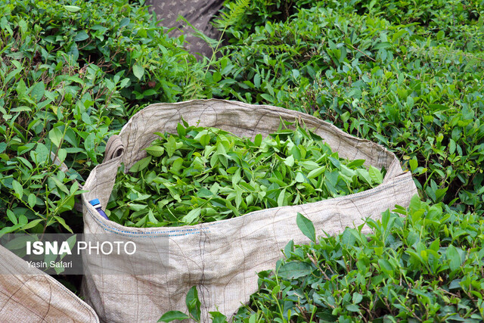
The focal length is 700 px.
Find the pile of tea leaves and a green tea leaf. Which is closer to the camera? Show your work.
Pile of tea leaves: at (231, 176), depth: about 160.1 cm
Green tea leaf: at (294, 270), depth: about 128.3 cm
Comparison: 128.3 < 160.1
Answer: green tea leaf
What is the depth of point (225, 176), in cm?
158.5
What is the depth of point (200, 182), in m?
1.610
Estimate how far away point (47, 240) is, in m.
1.449
